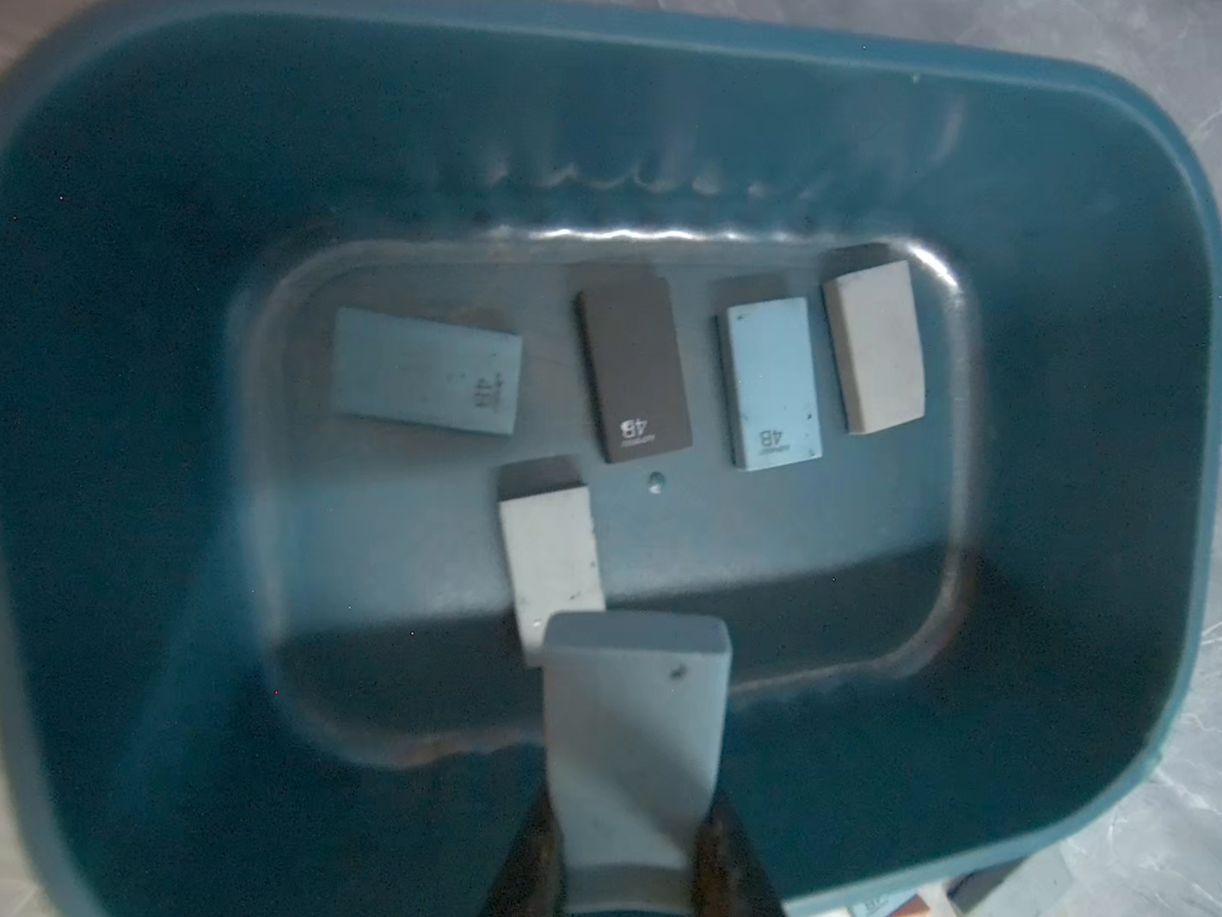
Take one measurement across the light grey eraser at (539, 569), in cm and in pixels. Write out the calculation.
Real size ≈ 2.4 cm
Edges: (509, 575), (597, 560)
Size in pixels = √((597 - 509)² + (575 - 560)²) = 89 px
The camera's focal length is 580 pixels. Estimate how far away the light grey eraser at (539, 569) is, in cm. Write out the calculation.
Depth = focal length × real size / size in pixels = 580 × 2.4 / 89 = 15.6 cm
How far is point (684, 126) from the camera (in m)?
0.121
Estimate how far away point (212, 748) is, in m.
0.128
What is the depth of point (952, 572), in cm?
19.7
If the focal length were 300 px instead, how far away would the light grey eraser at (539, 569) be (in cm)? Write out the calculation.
Depth = focal length × real size / size in pixels = 300 × 2.4 / 89 = 8.1 cm
